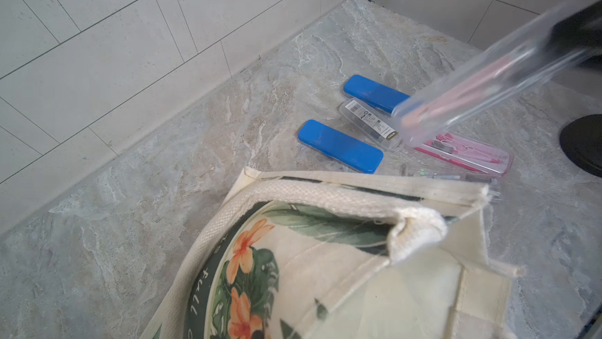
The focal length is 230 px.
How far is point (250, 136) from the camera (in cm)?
48.7
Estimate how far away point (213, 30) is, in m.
0.50
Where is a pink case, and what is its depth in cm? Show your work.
Position in the image: (451, 147)
Edges: (459, 165), (469, 138)
Size in the image = sqrt((469 - 459)**2 + (165 - 138)**2) = 29 px
Actual size ~ 5.2 cm
Depth = focal length * actual size / size in the image = 230 * 5.2 / 29 = 41.2 cm
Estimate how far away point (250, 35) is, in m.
0.55
